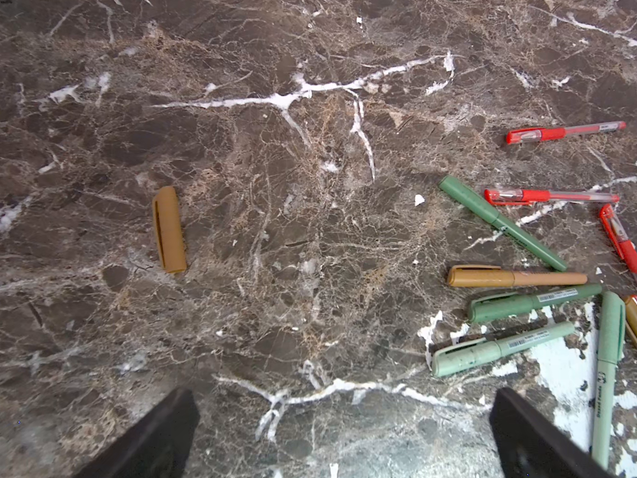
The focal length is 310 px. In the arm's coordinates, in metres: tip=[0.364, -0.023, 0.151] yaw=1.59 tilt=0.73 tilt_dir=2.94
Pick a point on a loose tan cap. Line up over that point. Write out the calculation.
Loose tan cap: at (168, 228)
Where the gripper would land: (298, 350)
Error right in the image ≈ -0.094 m
Error up in the image ≈ 0.080 m
Image right, in the arm's axes = (cos(yaw), sin(yaw)) = (cos(1.59), sin(1.59)) = (-0.019, 1.000)
Image up, in the arm's axes = (-sin(yaw), cos(yaw)) = (-1.000, -0.019)
Move = error right * image right + error up * image up = -0.094 * (-0.019, 1.000) + 0.080 * (-1.000, -0.019) = (-0.078, -0.096) m
Goal = tip + move = (0.364, -0.023) + (-0.078, -0.096) = (0.286, -0.119) m
Length of the move = sqrt((-0.078)^2 + (-0.096)^2) = 0.124 m
Already lined up (within 0.02 m)? 0.124 >= 0.02, so no
